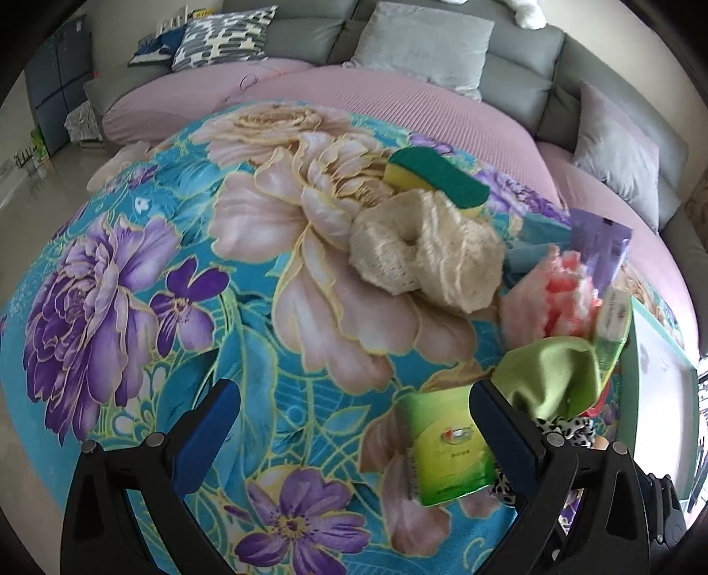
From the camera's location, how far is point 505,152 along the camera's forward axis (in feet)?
1.218

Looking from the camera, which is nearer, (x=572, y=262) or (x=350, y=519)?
(x=350, y=519)

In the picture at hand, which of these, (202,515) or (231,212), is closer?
(202,515)

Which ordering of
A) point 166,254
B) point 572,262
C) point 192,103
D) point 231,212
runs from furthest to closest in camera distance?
point 192,103, point 231,212, point 166,254, point 572,262

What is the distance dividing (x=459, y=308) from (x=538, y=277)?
6.2 cm

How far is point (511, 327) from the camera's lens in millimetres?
165

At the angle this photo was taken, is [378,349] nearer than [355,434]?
No

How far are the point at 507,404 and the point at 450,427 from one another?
0.053m

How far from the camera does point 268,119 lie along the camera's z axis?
296 mm

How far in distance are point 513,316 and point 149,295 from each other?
26.0 centimetres

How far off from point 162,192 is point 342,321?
8.89 inches

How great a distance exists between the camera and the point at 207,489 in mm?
109

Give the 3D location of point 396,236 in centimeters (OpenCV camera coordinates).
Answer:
(3.0, -4.7, 18.3)

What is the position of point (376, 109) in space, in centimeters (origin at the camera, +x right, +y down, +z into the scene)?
(4.0, -33.6, 37.8)

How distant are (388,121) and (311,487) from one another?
0.460 meters

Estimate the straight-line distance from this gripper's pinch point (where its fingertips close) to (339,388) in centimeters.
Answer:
2.7

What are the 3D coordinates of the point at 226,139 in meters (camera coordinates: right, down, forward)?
(-0.151, -0.197, 0.255)

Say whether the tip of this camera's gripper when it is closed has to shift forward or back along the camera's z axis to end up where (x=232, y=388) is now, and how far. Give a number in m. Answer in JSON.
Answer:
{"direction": "back", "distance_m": 0.031}

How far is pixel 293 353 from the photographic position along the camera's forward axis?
0.519ft

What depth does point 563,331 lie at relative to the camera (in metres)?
0.125

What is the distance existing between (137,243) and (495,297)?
30.7 centimetres

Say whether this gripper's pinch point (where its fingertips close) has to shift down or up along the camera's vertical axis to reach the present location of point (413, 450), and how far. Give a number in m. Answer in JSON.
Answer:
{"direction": "down", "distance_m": 0.039}

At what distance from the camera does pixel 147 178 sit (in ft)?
0.708

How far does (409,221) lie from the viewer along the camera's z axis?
0.187 m

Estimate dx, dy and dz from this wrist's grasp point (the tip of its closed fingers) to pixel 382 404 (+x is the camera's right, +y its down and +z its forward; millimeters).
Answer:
(17, 23, 19)

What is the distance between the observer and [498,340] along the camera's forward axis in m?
0.176

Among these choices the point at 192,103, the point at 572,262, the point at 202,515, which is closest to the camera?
the point at 202,515
